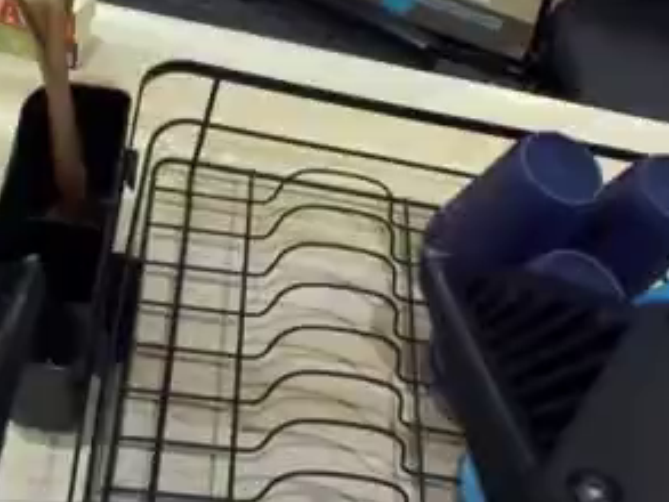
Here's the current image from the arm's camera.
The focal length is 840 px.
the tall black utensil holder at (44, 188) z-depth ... 0.441m.
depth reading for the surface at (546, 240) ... 0.505m.
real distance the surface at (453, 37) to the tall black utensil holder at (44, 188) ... 1.653m.
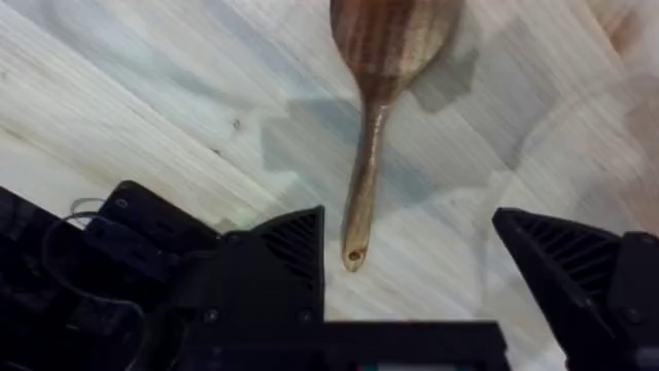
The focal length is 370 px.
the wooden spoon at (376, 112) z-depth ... 0.245m.
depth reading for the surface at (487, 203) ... 0.293m.
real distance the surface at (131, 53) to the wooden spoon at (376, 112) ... 0.156m.
